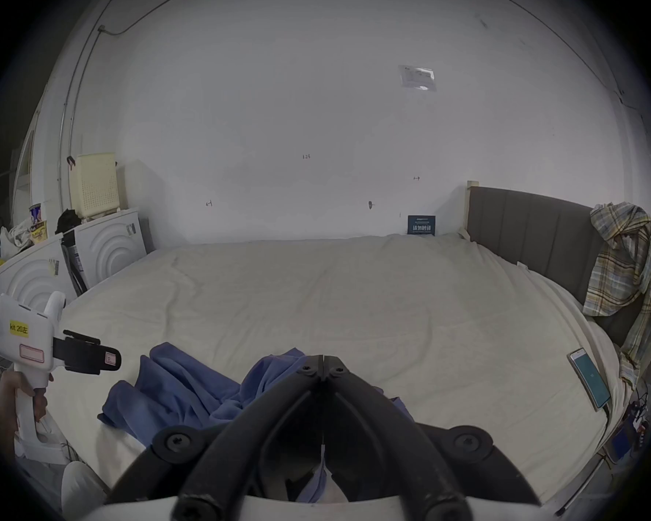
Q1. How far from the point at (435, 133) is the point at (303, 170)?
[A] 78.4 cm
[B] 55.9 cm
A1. [A] 78.4 cm

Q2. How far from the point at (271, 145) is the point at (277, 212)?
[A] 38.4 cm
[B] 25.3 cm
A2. [A] 38.4 cm

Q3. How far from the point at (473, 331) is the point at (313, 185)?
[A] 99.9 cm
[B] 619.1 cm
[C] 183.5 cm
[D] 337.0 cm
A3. [A] 99.9 cm

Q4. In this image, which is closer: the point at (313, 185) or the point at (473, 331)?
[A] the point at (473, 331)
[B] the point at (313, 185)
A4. [A] the point at (473, 331)

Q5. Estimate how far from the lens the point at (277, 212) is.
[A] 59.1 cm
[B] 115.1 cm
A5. [B] 115.1 cm

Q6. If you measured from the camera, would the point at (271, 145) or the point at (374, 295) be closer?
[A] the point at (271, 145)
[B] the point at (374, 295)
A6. [B] the point at (374, 295)

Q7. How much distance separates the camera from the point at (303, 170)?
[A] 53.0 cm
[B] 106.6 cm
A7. [B] 106.6 cm

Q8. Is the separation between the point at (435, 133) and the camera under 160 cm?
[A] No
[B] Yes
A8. [B] Yes

